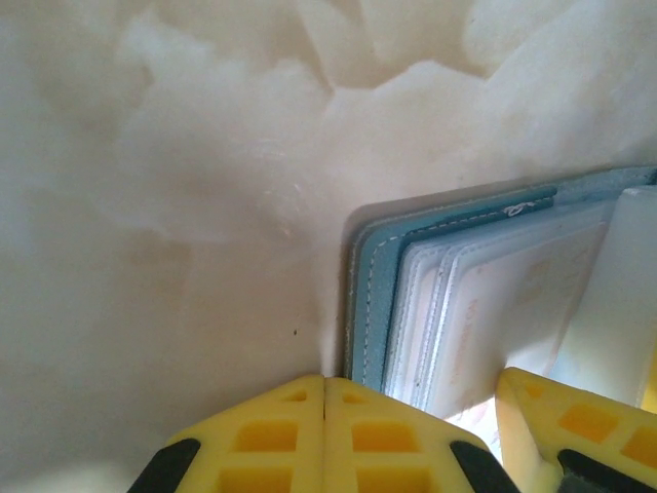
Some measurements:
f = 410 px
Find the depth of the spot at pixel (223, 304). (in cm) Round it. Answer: 7
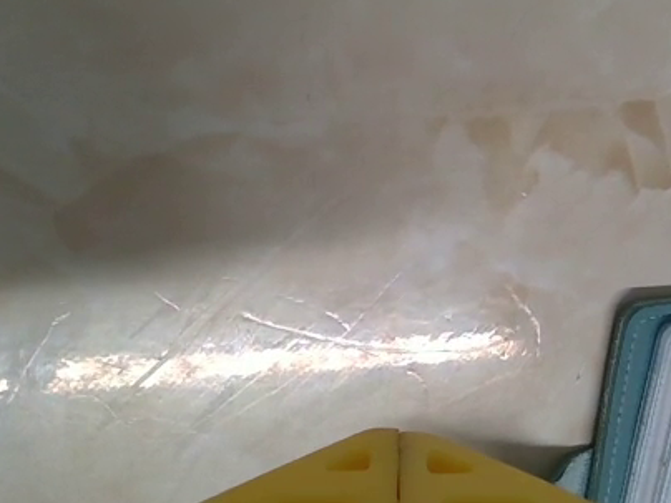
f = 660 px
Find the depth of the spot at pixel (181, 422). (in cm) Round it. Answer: 13
